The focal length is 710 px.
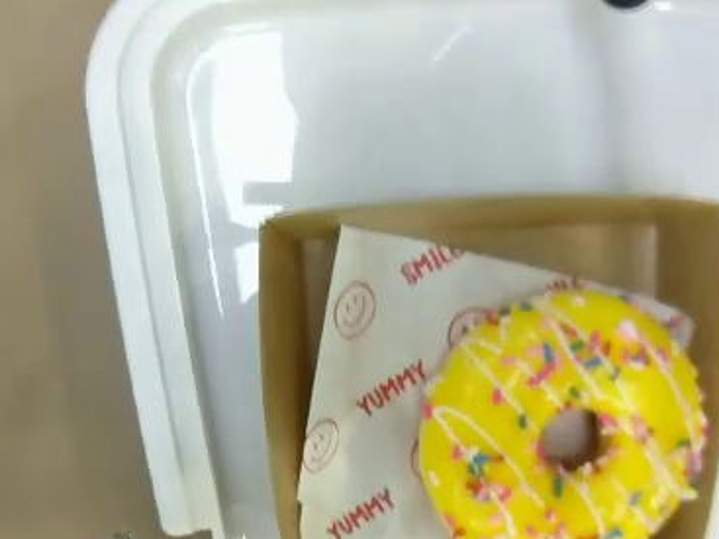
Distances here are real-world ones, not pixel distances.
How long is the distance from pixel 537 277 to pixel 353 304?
0.06 m

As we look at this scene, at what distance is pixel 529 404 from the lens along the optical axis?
0.20m

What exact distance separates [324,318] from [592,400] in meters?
0.09

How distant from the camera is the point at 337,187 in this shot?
0.22 m

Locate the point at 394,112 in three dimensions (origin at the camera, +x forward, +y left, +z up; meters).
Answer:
(0.219, -0.011, 0.049)

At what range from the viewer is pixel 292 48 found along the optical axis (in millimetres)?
212

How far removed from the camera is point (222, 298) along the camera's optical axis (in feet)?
0.72

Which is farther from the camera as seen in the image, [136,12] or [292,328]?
[292,328]

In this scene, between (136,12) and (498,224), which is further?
(498,224)

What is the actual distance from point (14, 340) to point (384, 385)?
0.13 meters

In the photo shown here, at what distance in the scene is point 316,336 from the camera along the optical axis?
227 mm

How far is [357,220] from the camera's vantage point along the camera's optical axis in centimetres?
20.3

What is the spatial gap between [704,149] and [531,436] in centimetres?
12.0

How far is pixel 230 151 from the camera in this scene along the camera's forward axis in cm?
21.5

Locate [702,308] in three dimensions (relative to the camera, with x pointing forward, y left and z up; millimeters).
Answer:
(213, -111, -10)

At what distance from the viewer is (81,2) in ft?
0.70

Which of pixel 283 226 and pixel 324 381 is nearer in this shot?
pixel 283 226
